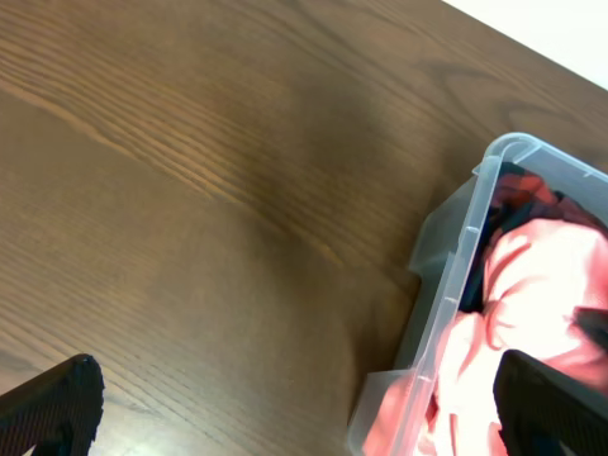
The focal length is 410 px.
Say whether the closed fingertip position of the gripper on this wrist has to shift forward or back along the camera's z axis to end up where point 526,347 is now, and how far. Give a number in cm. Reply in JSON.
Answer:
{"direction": "forward", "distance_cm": 16.4}

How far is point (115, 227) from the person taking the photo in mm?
356

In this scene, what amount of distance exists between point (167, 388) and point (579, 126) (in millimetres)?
525

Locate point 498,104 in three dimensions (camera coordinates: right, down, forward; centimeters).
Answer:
(22.1, -14.1, 47.4)

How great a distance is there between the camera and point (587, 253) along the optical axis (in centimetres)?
26.9

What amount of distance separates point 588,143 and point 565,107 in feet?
0.165

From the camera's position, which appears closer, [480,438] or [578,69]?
[480,438]

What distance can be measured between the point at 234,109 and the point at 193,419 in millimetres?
286

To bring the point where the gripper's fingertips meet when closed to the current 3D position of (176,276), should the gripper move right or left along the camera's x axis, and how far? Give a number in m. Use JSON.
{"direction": "left", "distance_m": 0.107}

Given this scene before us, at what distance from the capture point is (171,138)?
0.387 meters

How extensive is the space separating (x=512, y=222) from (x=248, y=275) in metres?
0.216

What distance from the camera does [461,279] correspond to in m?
0.262

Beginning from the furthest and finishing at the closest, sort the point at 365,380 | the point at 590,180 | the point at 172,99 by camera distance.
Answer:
1. the point at 172,99
2. the point at 365,380
3. the point at 590,180

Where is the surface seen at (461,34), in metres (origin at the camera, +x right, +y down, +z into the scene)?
(0.186, -0.228, 0.490)

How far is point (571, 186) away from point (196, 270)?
30.7 cm

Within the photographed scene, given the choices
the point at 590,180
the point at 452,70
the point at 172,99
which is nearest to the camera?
the point at 590,180

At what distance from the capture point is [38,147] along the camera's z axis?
360mm

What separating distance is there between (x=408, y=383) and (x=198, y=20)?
39.8 centimetres

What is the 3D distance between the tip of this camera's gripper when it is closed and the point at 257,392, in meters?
0.273

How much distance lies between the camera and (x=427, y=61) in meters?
0.470

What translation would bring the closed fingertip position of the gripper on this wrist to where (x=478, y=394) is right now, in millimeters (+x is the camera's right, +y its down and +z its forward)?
(111, 68, 159)

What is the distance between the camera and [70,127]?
0.371 meters

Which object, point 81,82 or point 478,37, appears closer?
point 81,82

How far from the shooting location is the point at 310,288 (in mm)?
377

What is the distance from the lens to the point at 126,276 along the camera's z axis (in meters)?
0.347

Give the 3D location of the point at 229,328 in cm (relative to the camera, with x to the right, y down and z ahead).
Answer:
(-6.5, 8.7, 35.4)

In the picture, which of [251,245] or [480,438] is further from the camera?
[251,245]
